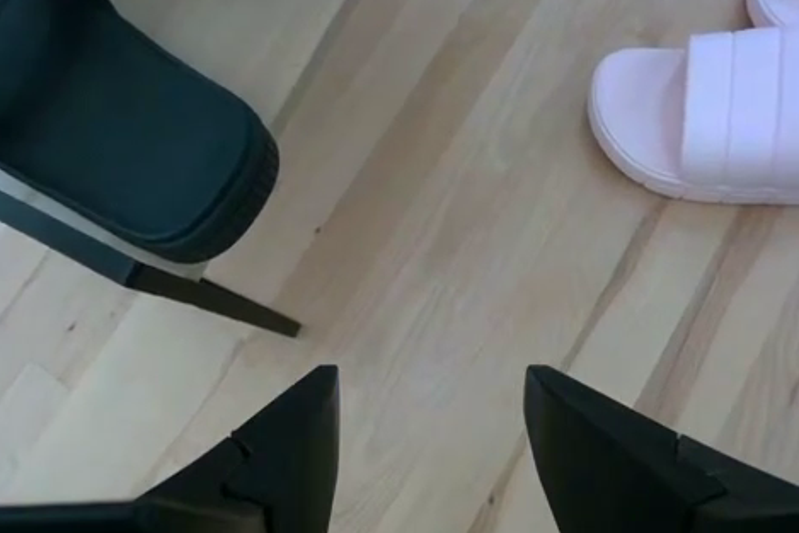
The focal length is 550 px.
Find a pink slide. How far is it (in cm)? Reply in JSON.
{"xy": [741, 121], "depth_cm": 31.3}
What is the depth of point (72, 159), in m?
0.234
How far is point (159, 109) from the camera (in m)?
0.233
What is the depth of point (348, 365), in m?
0.367
